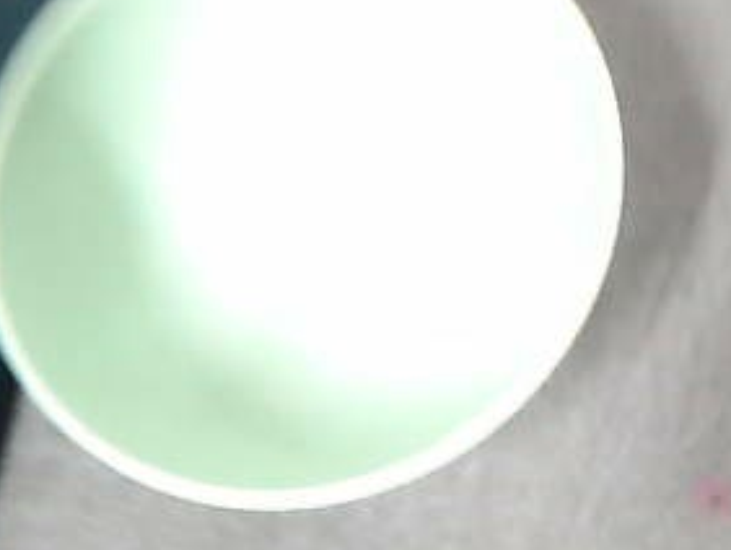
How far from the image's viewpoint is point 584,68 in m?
0.251

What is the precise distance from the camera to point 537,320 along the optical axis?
25.6 cm

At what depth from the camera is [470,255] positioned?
11.45 inches

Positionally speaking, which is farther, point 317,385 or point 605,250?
point 317,385

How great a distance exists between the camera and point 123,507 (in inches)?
11.37

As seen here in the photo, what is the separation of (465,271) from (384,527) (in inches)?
2.60

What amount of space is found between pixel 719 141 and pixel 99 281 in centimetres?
15.2

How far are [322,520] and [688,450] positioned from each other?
0.088 metres

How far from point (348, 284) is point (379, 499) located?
0.181 ft

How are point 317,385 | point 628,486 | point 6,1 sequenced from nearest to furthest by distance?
1. point 628,486
2. point 317,385
3. point 6,1

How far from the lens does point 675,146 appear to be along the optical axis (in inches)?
11.33

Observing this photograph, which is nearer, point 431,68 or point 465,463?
point 465,463

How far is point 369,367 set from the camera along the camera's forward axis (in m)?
0.287

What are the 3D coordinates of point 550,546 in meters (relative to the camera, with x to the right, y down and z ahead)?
(0.043, 0.062, 0.265)

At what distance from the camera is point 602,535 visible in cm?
26.3

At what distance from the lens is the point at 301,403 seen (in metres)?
0.288

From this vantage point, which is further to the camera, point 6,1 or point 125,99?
point 6,1

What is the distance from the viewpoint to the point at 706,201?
282 millimetres

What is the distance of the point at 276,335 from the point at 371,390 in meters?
0.029

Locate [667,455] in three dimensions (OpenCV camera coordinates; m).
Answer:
(0.070, 0.041, 0.265)

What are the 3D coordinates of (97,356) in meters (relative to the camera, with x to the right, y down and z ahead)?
(-0.060, 0.019, 0.266)

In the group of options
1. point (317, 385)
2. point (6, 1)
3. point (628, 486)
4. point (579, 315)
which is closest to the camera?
point (579, 315)

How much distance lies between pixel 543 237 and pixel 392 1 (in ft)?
0.216
